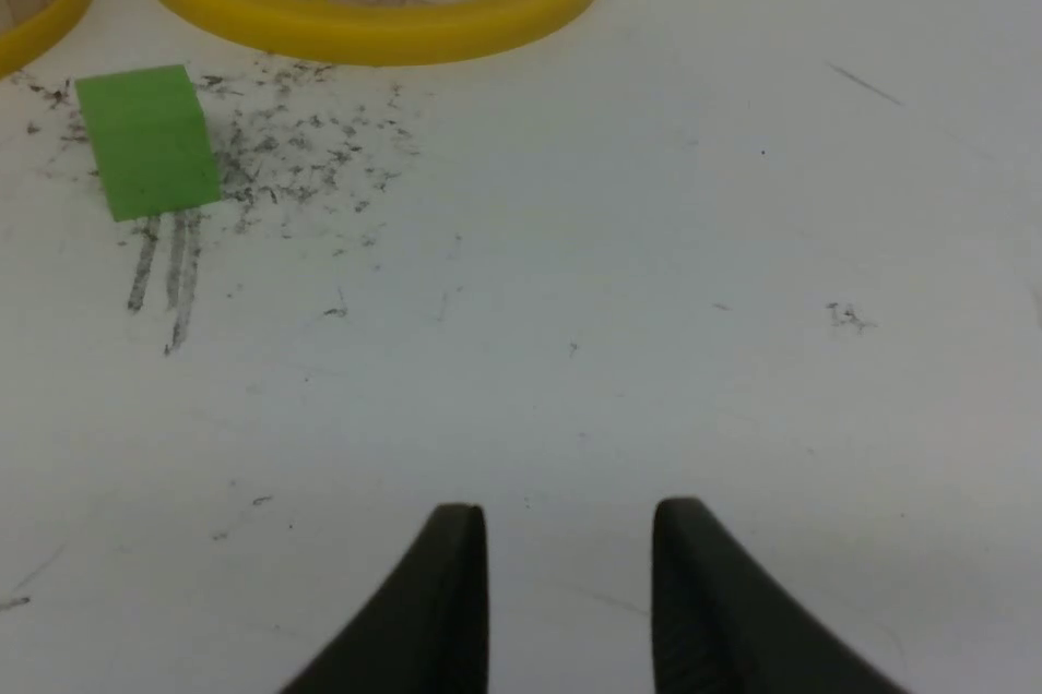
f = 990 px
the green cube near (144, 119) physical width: 0.034 meters.
